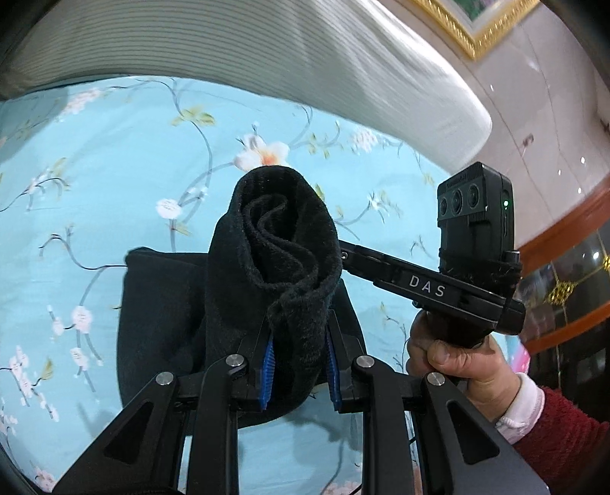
What is the depth value of the light blue floral bedsheet at (114,160), in mm? Digits only. 233
Can you tell how far the surface at (201,126) is from the camera, in mm? Digits only. 307
depth from camera for the surface at (300,369)
Report lengths in mm. Digits only. 103
